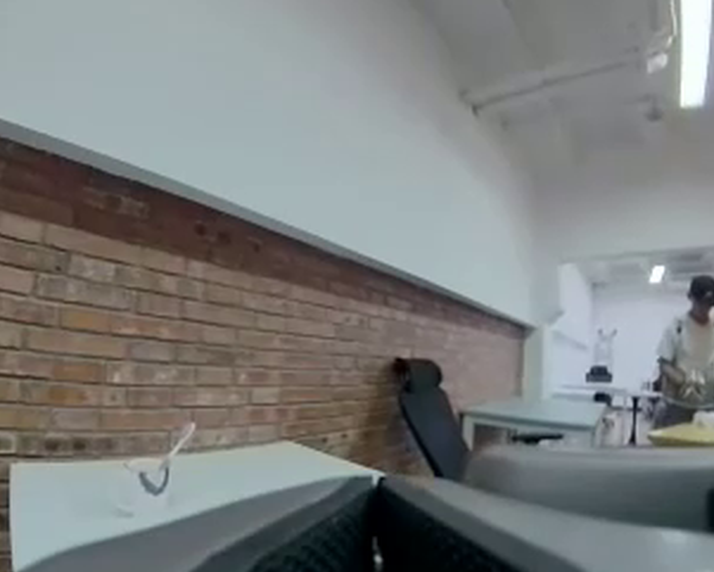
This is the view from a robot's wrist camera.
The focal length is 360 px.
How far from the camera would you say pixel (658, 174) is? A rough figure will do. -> 2.73 meters
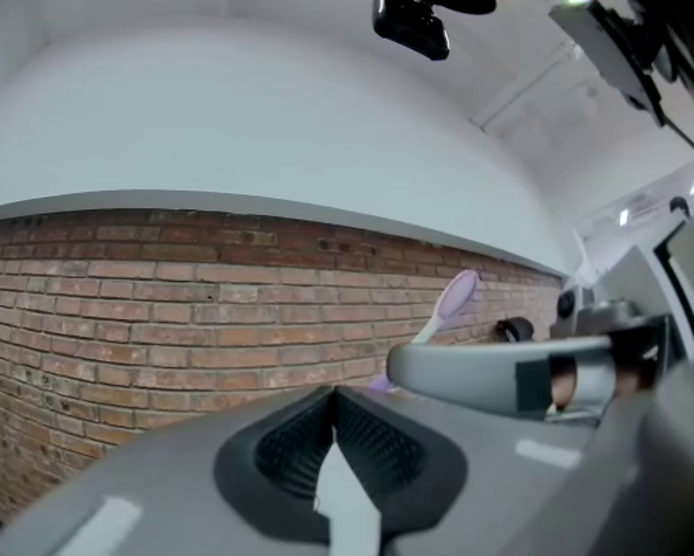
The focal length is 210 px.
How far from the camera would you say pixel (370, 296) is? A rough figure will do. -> 0.69 meters
